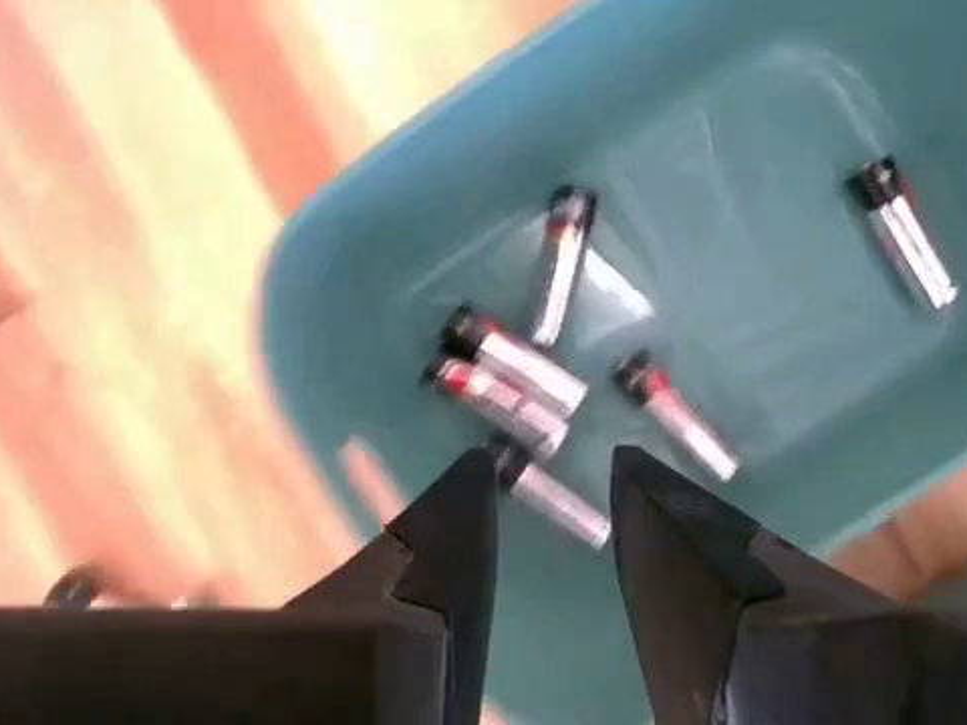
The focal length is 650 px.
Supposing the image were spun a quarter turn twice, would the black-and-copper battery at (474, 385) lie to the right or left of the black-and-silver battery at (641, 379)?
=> right
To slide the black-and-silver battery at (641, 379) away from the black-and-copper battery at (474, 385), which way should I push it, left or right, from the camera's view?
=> right
